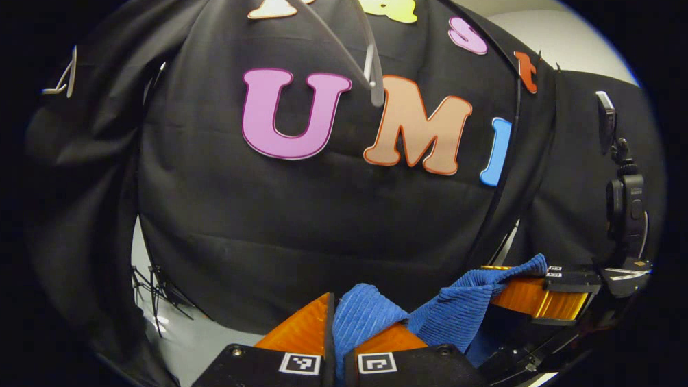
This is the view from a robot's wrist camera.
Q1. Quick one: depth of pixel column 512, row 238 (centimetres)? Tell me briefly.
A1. Measured from the camera, pixel column 512, row 238 is 69.9cm away.

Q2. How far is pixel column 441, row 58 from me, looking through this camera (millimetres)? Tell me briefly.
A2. Relative to the camera, pixel column 441, row 58 sits at a depth of 499mm.

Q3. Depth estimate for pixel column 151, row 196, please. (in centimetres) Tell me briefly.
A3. From the viewpoint of this photo, pixel column 151, row 196 is 53.9cm away.

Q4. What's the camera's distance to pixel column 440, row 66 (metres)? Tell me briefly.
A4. The z-distance from the camera to pixel column 440, row 66 is 0.507m.

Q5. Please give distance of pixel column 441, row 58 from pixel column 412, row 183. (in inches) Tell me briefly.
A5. The vector from pixel column 441, row 58 to pixel column 412, row 183 has a length of 18.1in.

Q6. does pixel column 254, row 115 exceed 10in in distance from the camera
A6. yes

